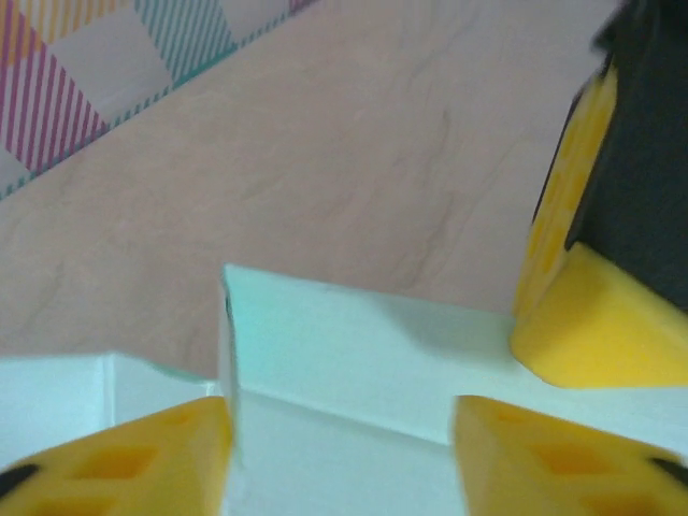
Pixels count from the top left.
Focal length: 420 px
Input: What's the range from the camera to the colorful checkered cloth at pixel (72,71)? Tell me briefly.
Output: Along the camera's viewing axis, the colorful checkered cloth at pixel (72,71) is 40.0 cm out.
